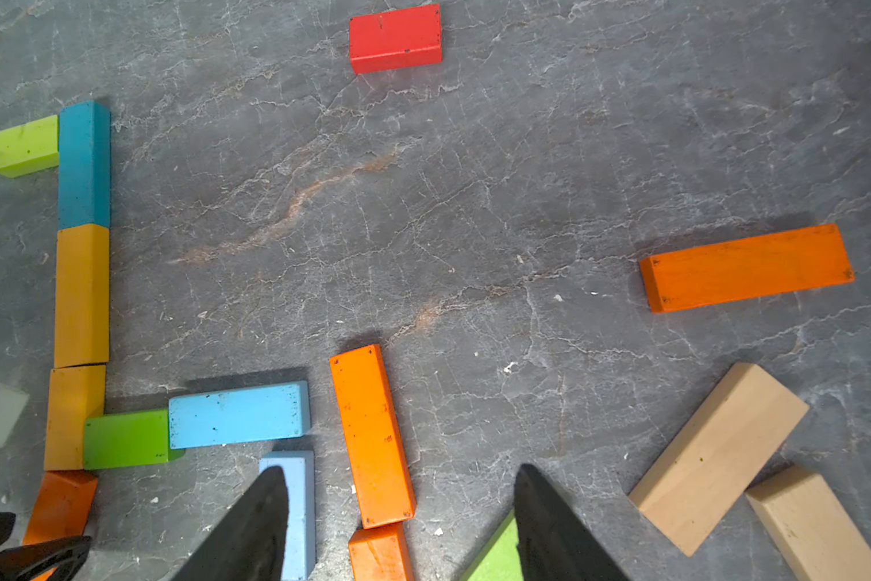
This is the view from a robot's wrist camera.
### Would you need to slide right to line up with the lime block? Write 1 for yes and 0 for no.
0

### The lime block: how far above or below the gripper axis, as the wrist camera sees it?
4.1 centimetres up.

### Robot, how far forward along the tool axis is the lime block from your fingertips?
23.8 centimetres.

